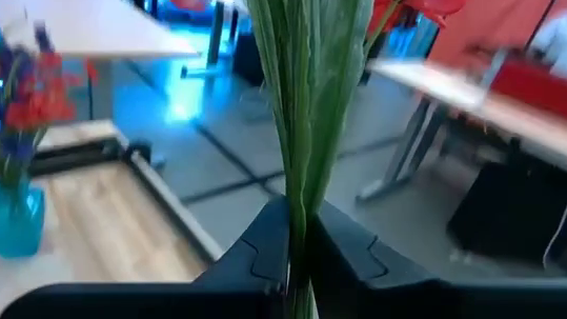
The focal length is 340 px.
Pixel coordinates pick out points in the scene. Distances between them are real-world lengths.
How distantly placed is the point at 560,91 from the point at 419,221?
1.083 m

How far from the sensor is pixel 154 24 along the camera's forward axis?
72.01 inches

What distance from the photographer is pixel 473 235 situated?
6.970ft

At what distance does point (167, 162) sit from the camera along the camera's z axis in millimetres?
2200

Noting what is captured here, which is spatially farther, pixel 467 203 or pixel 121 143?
pixel 467 203

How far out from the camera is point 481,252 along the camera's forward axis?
7.024 ft

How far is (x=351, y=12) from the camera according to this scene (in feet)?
0.330

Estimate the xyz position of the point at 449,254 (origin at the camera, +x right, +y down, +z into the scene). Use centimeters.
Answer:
(100.8, 57.5, 211.6)

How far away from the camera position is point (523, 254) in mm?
2122

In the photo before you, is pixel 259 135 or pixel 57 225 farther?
pixel 259 135

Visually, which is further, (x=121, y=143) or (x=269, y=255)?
(x=121, y=143)

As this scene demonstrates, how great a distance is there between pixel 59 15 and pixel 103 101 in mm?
460

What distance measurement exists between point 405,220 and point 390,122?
1.706 metres

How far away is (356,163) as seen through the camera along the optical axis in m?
2.806

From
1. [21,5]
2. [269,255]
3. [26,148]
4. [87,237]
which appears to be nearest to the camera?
[269,255]

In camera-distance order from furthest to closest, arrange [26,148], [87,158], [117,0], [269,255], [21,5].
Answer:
1. [117,0]
2. [21,5]
3. [87,158]
4. [26,148]
5. [269,255]

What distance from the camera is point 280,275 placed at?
6.2 centimetres

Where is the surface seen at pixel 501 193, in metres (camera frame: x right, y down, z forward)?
(1.244, 0.192, 1.992)

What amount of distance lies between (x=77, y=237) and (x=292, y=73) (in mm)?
600

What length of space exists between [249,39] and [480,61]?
218.1 cm

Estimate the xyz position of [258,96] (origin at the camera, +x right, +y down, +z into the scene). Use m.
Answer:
(-0.266, -0.656, 3.538)

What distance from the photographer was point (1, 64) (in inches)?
14.42

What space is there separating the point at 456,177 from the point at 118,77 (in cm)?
320.9
